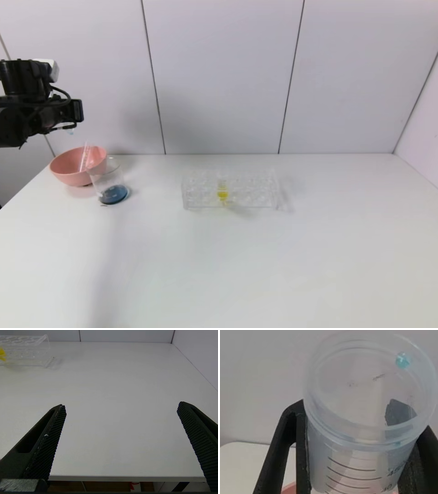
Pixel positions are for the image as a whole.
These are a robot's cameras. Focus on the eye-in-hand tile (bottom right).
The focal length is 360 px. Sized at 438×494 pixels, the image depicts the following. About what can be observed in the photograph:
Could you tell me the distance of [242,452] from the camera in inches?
15.84

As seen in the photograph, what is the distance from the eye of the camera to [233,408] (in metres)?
0.36

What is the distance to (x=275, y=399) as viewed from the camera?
1.087 feet

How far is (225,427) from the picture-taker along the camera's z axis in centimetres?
39.2

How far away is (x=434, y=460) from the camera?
97mm

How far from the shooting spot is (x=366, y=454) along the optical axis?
0.10 meters

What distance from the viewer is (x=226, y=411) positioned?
36.4 cm

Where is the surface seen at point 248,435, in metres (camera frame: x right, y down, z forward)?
(-0.090, 0.027, 0.396)

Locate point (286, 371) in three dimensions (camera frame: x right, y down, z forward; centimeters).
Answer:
(-3.6, -3.4, 29.6)

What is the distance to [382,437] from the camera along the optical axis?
0.296ft
